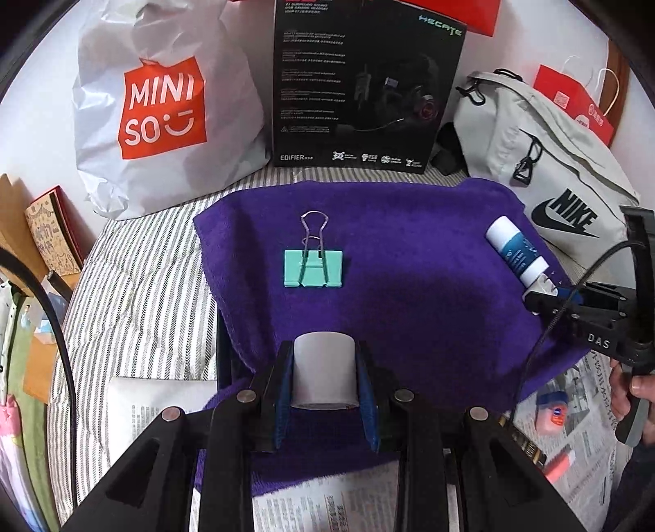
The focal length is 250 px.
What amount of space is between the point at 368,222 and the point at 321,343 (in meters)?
0.16

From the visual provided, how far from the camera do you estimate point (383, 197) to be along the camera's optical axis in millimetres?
222

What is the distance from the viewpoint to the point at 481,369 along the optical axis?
154 millimetres

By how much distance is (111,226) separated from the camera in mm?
223

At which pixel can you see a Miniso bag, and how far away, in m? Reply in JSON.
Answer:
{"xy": [164, 111], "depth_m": 0.134}

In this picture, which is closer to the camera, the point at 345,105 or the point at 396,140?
the point at 345,105

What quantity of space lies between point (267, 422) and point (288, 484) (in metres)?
0.08

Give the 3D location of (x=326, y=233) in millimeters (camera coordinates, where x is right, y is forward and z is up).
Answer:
(2, 217, 44)

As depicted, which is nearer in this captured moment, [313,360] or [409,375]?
[313,360]

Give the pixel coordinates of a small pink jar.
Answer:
[551, 413]

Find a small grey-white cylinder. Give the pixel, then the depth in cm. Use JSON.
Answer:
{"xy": [324, 373], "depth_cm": 9.6}

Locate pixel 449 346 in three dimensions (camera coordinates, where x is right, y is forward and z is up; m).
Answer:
(0.092, 0.164, -0.045)

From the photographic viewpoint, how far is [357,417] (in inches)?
5.27

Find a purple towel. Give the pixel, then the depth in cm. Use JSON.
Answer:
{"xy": [409, 278], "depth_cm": 19.7}

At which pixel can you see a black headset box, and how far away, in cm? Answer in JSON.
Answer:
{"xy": [364, 82], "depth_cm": 20.5}

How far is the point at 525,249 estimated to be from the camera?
0.19 m

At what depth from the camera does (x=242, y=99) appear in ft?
0.60

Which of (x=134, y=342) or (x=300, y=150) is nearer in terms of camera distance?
(x=134, y=342)

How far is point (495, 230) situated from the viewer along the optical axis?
0.707 ft

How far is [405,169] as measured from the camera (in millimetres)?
310

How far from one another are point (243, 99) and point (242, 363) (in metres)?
0.23

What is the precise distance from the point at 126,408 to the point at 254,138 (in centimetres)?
28.7

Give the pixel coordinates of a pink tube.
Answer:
(559, 467)
